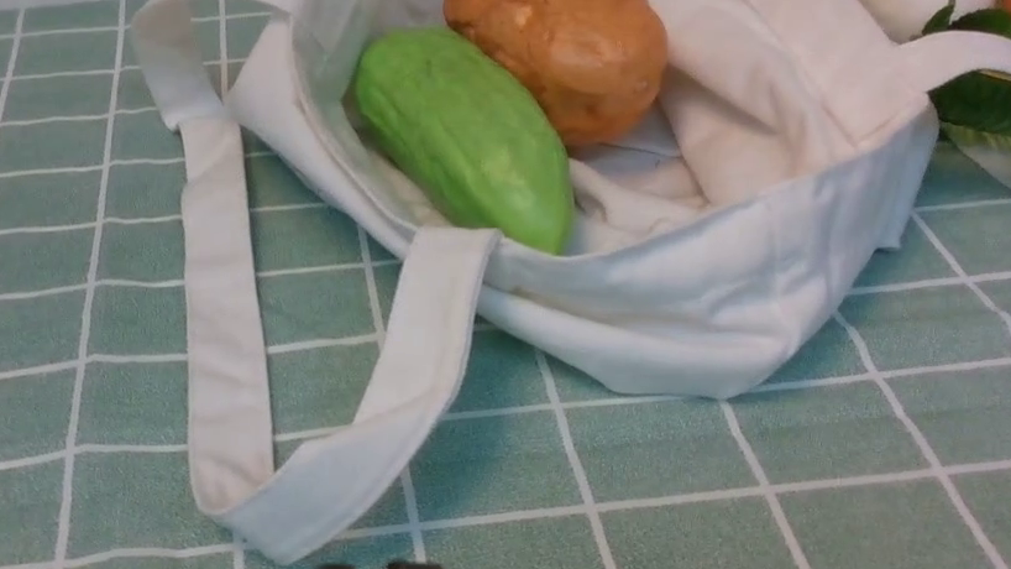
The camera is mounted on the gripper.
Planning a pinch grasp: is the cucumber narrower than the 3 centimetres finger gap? No
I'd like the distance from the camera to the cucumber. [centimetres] 34.6 centimetres
